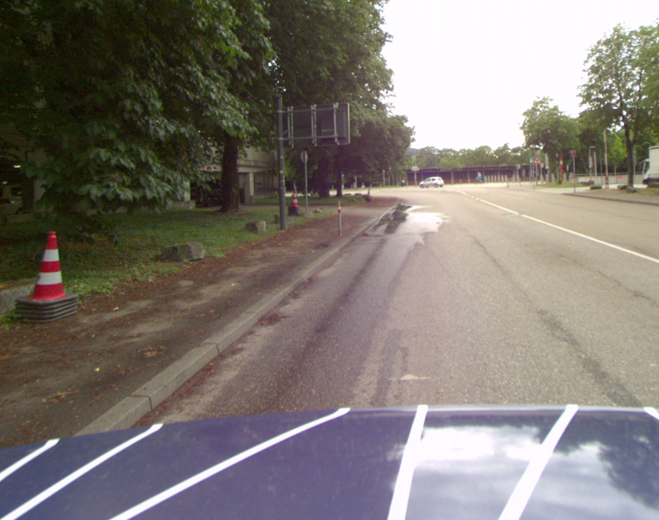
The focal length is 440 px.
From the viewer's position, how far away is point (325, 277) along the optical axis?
840cm

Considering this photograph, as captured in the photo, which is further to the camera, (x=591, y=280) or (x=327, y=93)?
(x=327, y=93)

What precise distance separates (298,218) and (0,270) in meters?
10.9

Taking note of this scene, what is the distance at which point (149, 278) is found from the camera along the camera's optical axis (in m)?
8.31

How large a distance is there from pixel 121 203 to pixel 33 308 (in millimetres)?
1799

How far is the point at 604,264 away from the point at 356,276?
472 centimetres

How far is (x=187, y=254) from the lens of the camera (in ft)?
30.2

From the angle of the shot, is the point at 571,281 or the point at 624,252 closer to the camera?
the point at 571,281

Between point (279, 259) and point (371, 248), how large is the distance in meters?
2.73

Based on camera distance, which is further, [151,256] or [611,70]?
[611,70]

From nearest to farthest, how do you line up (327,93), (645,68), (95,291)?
(95,291) < (327,93) < (645,68)

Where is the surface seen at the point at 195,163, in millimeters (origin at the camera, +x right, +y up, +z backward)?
(-2424, 1879, -8908)

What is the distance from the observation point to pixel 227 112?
9.22 m

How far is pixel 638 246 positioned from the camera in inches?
358

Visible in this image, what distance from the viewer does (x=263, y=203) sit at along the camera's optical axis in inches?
1207

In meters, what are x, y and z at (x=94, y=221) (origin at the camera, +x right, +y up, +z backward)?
(-3.63, 0.69, -8.06)

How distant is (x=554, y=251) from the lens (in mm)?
9277

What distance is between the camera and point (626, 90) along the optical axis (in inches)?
885

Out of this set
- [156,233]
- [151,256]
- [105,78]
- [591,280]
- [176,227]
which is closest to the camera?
[591,280]

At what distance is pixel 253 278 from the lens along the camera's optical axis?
8229 mm

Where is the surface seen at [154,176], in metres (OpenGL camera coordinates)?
(-2.65, 1.37, -7.61)

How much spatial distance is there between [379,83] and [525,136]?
119 ft

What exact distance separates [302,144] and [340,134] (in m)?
1.40
